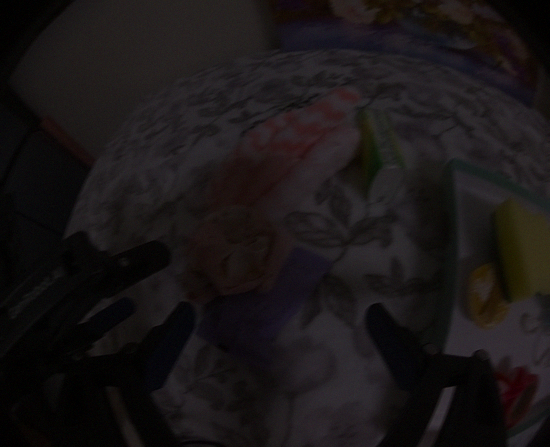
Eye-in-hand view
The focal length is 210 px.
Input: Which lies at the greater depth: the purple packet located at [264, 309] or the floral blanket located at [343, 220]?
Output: the floral blanket
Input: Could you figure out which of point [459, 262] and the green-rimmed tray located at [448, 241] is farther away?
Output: the green-rimmed tray located at [448, 241]
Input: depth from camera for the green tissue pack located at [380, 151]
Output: ~4.6 inches
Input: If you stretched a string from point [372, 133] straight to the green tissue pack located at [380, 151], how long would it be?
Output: ~0.7 inches
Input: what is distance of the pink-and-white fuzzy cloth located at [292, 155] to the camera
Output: ~5.5 inches
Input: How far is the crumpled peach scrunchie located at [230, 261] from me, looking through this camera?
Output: ~5.0 inches
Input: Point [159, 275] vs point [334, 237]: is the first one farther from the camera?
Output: yes
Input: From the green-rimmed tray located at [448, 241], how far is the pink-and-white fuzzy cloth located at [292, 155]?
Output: ~5.2 inches
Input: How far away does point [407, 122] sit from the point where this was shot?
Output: ~6.7 inches
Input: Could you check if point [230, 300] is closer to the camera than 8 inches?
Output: yes
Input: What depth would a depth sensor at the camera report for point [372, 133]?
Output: ~4.9 inches
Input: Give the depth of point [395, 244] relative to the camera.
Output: ~5.6 inches
